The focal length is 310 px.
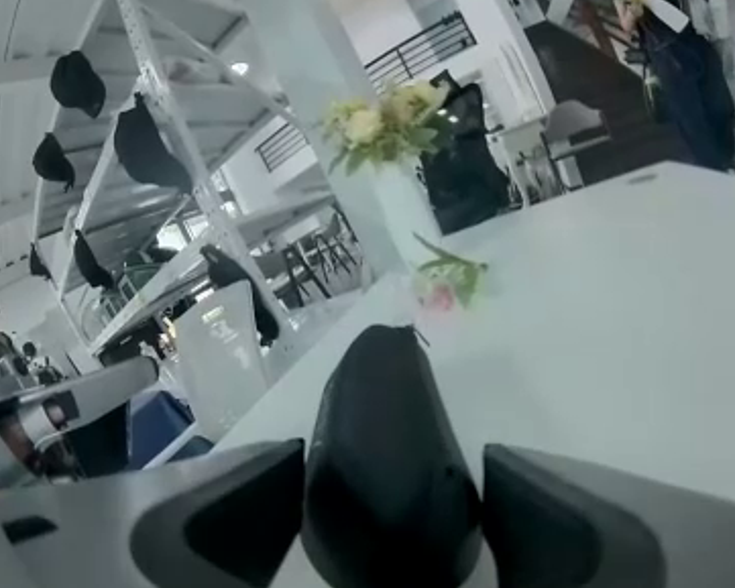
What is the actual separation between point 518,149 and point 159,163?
8.870ft

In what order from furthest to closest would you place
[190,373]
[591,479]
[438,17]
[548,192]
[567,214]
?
[438,17] → [548,192] → [190,373] → [567,214] → [591,479]

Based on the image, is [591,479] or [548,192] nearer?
[591,479]

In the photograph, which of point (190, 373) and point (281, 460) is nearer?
point (281, 460)

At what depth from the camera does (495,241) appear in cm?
48.0

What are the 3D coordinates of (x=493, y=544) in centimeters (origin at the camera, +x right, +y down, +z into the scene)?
(4.2, 8.6, 8.2)

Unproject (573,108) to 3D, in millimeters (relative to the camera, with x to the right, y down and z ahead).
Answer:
(1518, -1407, 1805)

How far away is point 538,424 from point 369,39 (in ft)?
21.606

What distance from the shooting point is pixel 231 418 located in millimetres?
709

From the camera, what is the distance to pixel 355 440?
0.334 ft

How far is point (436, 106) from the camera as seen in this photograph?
0.409m

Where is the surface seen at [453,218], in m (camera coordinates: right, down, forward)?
(0.373, -0.333, 1.293)

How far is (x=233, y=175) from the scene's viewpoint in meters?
6.175

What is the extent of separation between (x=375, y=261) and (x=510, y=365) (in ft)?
2.878

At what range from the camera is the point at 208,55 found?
69.4cm

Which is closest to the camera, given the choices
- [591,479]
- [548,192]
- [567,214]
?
[591,479]

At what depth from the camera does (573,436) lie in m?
0.121

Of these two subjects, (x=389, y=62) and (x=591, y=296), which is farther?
(x=389, y=62)

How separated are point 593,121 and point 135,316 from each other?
297.8 centimetres

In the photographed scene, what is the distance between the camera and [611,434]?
0.110 metres

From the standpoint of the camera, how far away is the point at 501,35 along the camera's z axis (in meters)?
2.071

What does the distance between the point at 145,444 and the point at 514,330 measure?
151.6 cm

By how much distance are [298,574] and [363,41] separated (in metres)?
6.637
